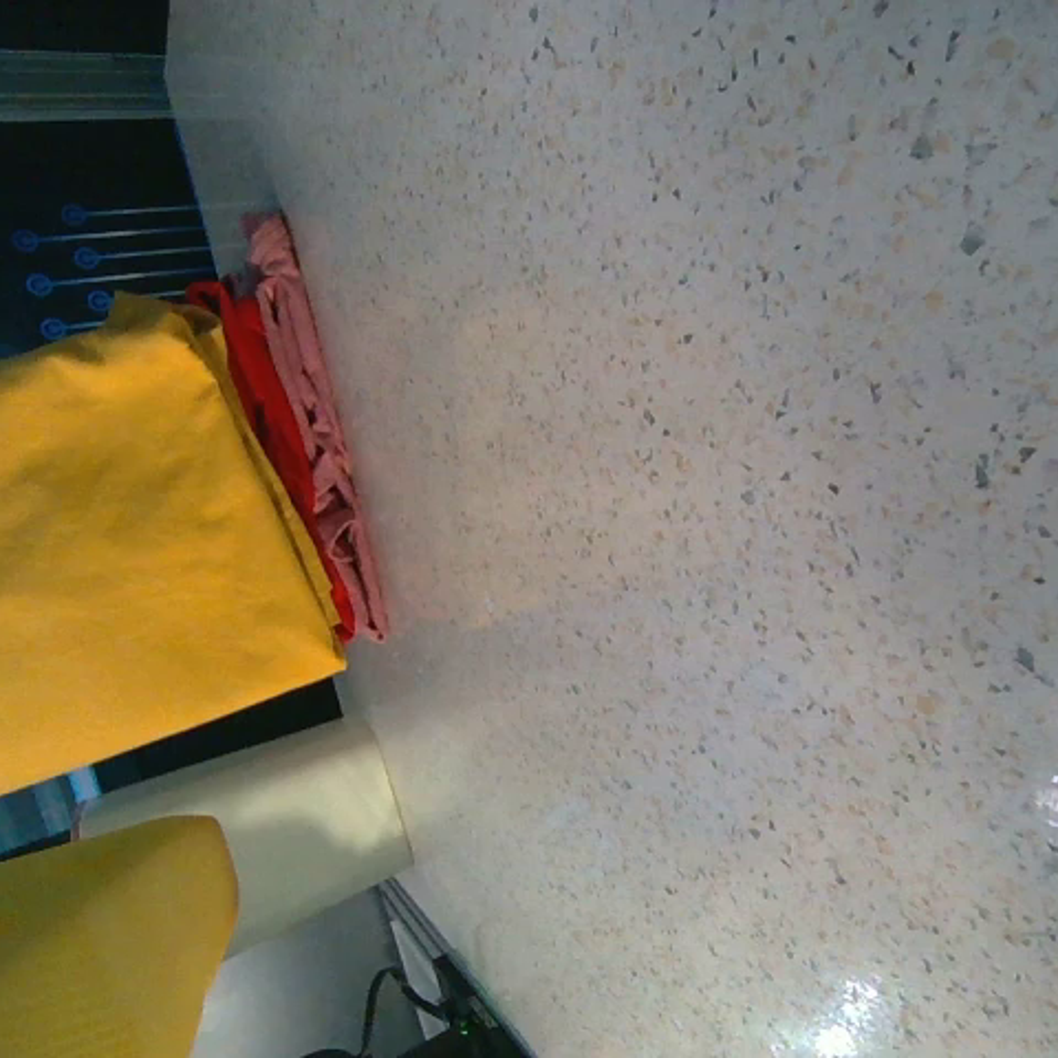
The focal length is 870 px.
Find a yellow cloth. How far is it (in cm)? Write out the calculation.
Pixel: (137, 589)
Endpoints: (13, 361), (149, 740)
Apparent size = √((149 − 13)² + (740 − 361)²) = 403 px
True size ≈ 21.5 cm
Distance = focal length × true size ÷ apparent size = 870 × 21.5 ÷ 403 = 46.4 cm
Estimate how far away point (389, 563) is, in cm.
48.2
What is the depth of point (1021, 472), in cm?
13.4
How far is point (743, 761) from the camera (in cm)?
22.5
